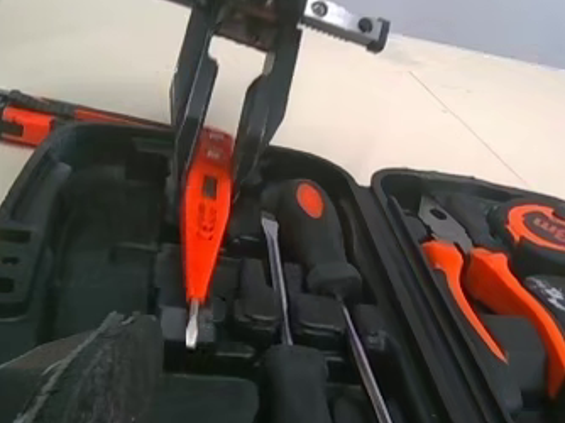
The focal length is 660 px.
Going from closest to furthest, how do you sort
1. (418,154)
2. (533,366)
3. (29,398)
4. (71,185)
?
(29,398) < (533,366) < (71,185) < (418,154)

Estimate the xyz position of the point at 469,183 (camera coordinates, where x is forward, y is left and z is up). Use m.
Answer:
(0.358, -0.102, 0.015)

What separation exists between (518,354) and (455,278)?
0.04 meters

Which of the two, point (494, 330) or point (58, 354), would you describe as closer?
point (58, 354)

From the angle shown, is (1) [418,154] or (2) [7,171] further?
(1) [418,154]

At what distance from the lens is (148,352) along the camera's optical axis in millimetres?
94

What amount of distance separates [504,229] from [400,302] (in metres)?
0.11

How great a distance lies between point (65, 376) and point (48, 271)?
0.559 feet

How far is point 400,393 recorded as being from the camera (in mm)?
211

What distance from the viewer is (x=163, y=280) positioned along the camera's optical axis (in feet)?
0.76

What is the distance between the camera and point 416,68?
2.234 ft

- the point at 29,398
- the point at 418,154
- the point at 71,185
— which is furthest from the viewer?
the point at 418,154

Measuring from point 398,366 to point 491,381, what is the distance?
0.03 m

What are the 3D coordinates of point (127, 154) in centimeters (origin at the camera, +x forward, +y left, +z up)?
(32.1, 7.1, 2.6)

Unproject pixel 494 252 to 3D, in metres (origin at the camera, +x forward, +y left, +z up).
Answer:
(0.305, -0.100, -0.019)

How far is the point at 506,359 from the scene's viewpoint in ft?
0.77

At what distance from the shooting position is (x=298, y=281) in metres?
0.25

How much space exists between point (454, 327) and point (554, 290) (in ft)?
0.26

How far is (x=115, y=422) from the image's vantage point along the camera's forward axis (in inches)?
3.07

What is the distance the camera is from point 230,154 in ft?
0.91

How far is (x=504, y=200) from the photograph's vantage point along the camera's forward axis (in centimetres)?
36.1

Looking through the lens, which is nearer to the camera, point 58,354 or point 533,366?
point 58,354

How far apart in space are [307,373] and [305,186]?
126 millimetres
